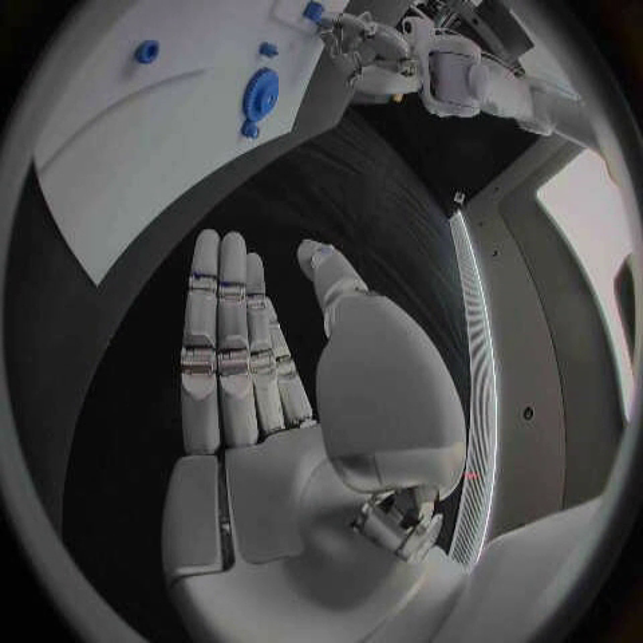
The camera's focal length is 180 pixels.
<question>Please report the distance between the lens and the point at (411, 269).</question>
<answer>43.5 inches</answer>
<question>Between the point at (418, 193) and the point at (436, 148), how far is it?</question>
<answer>31.9 inches</answer>
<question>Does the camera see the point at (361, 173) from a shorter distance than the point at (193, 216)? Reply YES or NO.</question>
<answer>NO</answer>
